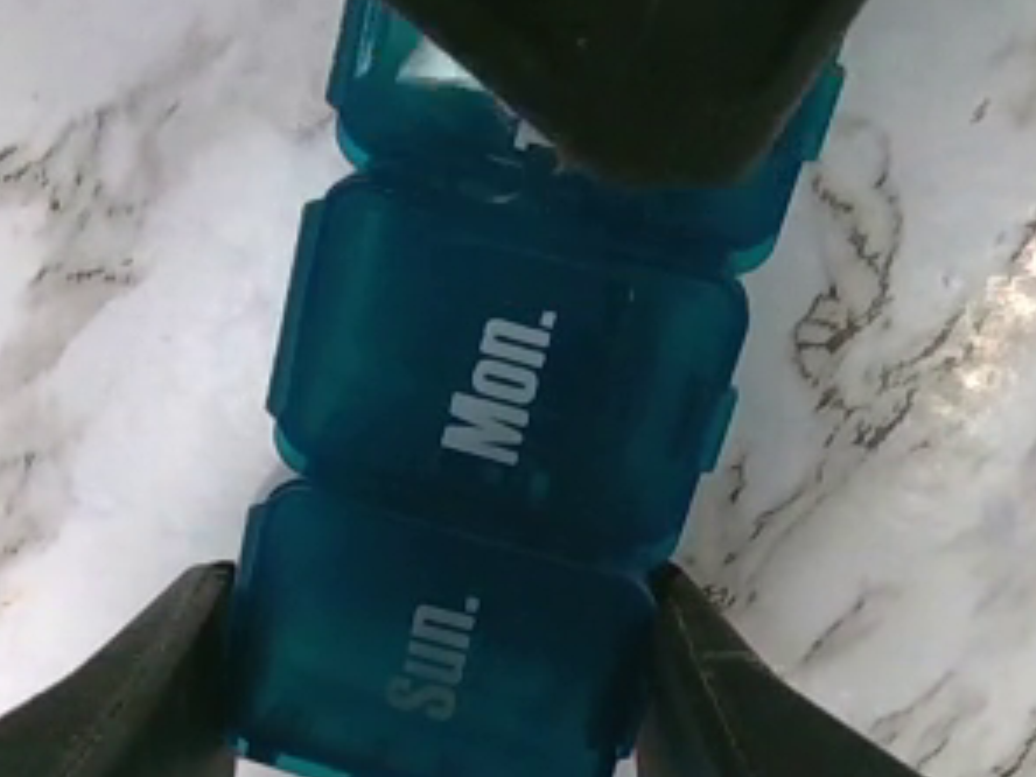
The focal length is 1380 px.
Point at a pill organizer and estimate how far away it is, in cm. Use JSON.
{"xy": [512, 327], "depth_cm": 12.0}
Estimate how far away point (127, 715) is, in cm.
10.0
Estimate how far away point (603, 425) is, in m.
0.121
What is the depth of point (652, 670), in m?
0.125
